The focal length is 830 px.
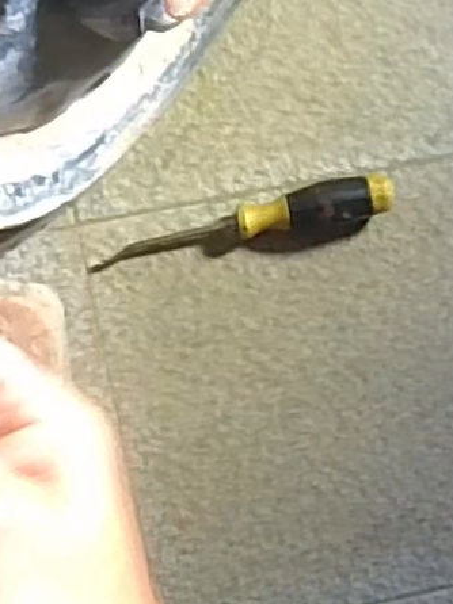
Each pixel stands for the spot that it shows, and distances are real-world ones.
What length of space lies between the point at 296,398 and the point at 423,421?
0.299ft

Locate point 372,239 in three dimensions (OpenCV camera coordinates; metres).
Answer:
(0.101, -0.043, 0.565)

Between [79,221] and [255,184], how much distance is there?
0.121 metres

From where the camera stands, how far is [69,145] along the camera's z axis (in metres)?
0.409

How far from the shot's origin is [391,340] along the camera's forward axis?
1.865ft

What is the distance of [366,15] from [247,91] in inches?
3.83

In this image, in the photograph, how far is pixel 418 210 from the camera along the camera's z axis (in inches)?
22.28

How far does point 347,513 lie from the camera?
573mm

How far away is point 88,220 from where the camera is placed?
566 millimetres

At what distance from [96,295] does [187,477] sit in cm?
13.8

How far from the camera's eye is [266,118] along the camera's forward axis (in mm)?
564

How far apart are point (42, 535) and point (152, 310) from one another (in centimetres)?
37.9

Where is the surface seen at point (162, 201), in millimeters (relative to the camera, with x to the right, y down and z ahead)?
(-42, -68, 566)

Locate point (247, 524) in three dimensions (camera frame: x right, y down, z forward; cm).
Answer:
(1.5, 15.5, 57.2)

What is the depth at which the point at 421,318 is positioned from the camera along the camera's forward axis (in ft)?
1.868

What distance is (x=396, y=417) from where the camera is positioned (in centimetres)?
57.0

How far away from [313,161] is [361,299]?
101mm

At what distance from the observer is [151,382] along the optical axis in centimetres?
56.6
